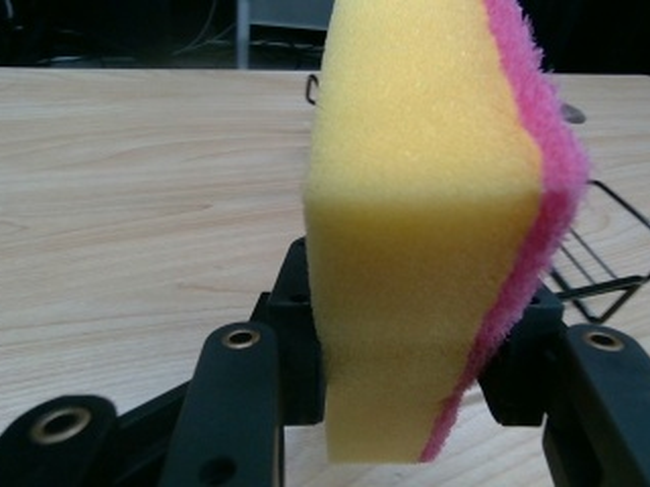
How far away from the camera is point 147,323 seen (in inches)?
8.12

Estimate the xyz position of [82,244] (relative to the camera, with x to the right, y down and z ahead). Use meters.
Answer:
(-0.124, 0.001, 0.232)

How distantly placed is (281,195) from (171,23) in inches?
50.43

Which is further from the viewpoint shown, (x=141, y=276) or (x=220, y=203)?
(x=220, y=203)

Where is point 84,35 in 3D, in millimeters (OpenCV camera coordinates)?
(-815, -707, 1527)

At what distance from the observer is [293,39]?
1.882 metres

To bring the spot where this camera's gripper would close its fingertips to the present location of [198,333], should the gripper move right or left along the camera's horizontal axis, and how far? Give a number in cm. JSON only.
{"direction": "left", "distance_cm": 7.5}

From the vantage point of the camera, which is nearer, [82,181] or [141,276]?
[141,276]

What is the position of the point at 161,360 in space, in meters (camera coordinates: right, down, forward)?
(-0.071, 0.051, 0.195)

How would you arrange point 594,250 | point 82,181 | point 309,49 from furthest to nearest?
point 309,49
point 594,250
point 82,181

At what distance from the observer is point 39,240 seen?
0.230m

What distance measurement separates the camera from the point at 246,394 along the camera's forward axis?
58mm

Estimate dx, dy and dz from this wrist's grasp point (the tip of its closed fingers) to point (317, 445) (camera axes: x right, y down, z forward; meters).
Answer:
(-0.020, 0.076, 0.067)

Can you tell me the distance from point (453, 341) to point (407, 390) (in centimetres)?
1.6

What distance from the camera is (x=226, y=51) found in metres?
1.706

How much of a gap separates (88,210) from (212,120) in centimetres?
11.8

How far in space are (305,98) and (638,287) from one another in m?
0.281

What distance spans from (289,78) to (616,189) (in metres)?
0.297

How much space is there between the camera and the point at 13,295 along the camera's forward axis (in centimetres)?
20.7

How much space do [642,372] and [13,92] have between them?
0.389 m

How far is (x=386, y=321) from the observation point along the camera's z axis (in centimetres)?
6.0

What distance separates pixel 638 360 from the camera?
62 millimetres

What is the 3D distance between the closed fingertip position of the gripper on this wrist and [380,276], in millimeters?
59

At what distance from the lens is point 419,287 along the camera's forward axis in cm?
5.4

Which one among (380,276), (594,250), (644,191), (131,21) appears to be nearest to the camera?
(380,276)

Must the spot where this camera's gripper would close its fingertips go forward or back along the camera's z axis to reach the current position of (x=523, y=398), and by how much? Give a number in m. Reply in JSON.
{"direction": "back", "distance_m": 0.034}

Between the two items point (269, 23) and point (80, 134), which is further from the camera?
point (269, 23)
